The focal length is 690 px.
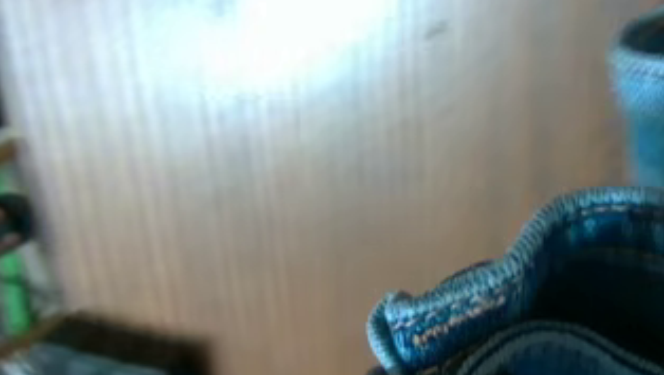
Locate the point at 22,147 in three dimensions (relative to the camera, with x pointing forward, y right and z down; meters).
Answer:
(0.270, -0.112, -0.015)

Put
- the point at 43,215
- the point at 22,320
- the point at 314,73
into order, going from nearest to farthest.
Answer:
the point at 314,73
the point at 43,215
the point at 22,320

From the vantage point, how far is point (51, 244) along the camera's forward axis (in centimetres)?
28.8

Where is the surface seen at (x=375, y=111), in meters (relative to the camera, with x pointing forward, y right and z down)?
(0.202, 0.013, -0.022)

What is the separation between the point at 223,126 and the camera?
0.745 feet

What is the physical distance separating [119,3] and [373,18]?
3.32 inches

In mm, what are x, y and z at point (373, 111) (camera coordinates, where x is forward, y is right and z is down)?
(202, 13, -22)

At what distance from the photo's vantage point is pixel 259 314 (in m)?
0.258

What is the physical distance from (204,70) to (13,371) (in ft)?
6.087

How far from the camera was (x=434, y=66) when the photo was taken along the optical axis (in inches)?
7.40

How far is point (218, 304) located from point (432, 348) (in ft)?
0.614

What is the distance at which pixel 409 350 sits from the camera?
0.283 feet

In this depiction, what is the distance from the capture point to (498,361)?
8.6cm

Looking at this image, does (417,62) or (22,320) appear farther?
(22,320)

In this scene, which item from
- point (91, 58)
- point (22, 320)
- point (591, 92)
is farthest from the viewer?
point (22, 320)

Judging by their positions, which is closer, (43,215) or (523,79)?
(523,79)

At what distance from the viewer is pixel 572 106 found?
17.6 cm

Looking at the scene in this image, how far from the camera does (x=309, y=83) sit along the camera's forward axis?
20.7 centimetres

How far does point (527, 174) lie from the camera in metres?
0.190

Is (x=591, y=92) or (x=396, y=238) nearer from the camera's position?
(x=591, y=92)

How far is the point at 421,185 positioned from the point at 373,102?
29 mm

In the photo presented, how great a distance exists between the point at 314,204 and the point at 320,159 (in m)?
0.017
